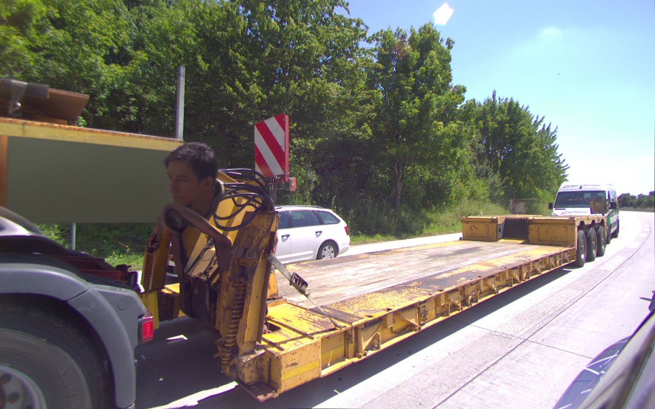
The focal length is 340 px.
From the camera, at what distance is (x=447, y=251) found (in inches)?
269

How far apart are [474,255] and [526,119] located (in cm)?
3513

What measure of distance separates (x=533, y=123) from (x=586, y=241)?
35.6m

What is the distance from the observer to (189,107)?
7.79 feet

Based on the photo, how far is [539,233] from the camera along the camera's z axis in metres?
8.45

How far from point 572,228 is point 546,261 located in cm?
244

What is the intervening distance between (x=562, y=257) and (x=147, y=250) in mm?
7615

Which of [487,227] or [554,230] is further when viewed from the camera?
[487,227]

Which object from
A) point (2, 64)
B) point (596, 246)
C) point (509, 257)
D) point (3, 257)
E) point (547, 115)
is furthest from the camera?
point (547, 115)

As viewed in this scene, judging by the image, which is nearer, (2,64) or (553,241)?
(2,64)

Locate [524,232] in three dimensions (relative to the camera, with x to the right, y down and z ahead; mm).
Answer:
(5448, 826, 9156)

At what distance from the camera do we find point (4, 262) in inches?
103

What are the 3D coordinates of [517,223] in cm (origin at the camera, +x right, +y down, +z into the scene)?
(533, 62, 932)

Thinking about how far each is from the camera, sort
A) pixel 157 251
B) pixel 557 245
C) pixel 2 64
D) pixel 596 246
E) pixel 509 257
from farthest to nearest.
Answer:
pixel 596 246 > pixel 557 245 > pixel 509 257 > pixel 157 251 > pixel 2 64

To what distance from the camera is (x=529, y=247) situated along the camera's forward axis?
7.28 metres

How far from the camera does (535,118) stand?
40.5 m

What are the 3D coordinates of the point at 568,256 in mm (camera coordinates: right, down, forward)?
(5355, 1169, 7383)

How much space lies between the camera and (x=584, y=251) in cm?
822

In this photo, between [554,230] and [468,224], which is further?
[468,224]

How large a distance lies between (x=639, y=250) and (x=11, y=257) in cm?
1512

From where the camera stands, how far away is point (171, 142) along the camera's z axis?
1864 millimetres

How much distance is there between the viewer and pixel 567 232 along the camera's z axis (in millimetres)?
8017

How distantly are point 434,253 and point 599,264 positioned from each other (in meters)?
5.07
